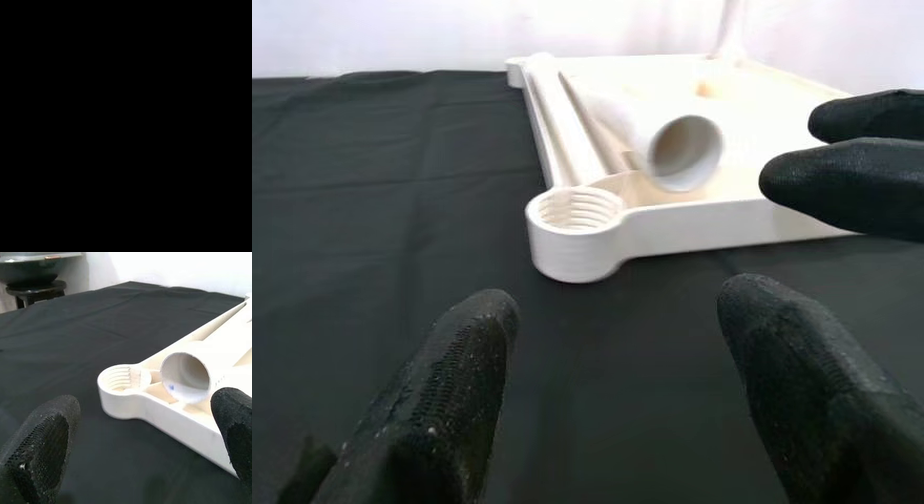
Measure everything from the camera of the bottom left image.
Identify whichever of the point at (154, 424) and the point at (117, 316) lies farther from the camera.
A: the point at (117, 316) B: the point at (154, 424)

A

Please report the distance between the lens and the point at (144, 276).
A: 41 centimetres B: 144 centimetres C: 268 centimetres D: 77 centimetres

D

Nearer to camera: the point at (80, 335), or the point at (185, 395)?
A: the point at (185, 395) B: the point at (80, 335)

A

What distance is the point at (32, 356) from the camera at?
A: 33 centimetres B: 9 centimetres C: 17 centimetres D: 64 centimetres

A

